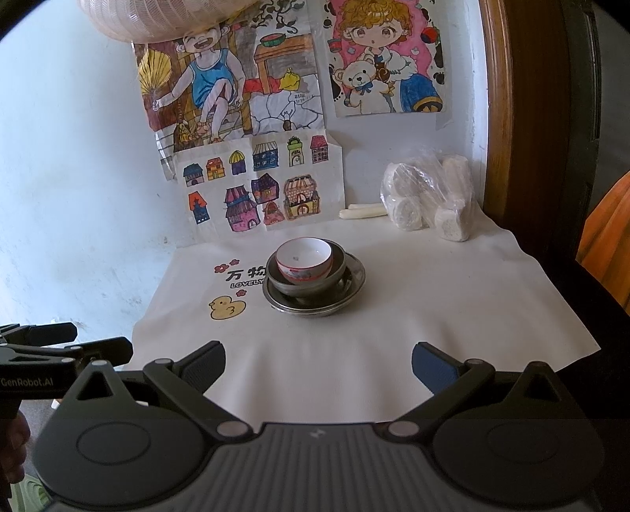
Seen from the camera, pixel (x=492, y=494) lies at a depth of 3.2 cm.
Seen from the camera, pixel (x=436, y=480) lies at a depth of 3.9 cm.
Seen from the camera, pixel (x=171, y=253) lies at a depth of 70.5 cm.
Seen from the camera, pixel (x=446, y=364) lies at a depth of 9.5 cm.
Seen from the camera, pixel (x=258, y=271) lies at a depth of 56.5 cm.
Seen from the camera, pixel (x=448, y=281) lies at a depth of 46.6 cm.
